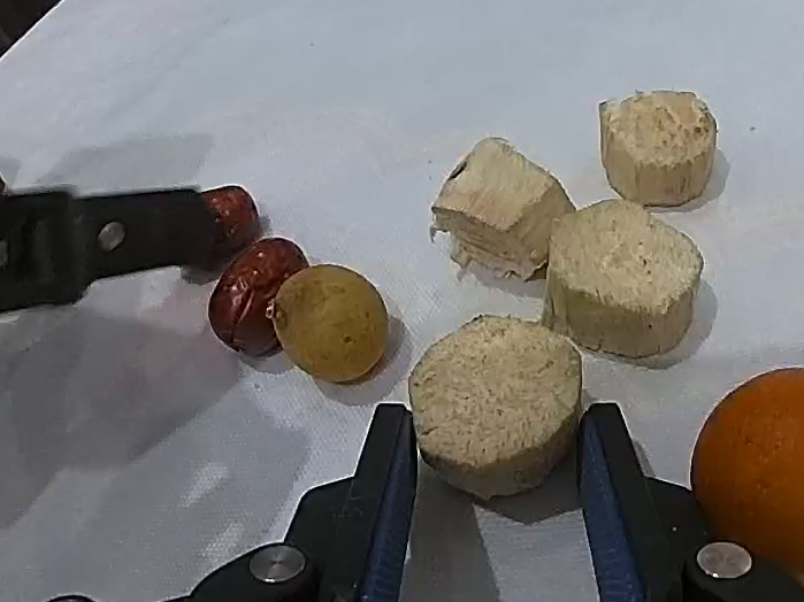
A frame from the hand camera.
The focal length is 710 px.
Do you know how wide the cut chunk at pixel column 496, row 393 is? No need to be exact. I'd estimate 3 cm.
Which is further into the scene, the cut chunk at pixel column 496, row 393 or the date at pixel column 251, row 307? The date is deeper.
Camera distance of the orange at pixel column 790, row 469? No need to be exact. Close to 9 cm.
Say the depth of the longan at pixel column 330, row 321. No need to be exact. Depth: 14 cm.
